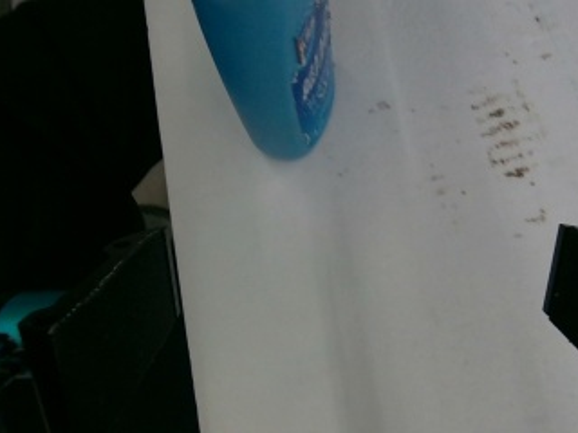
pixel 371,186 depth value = 26.7 centimeters
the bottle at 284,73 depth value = 19.4 centimeters
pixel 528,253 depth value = 24.4 centimeters
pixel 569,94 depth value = 26.5 centimeters
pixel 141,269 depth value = 8.7 centimeters
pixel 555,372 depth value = 22.6 centimeters
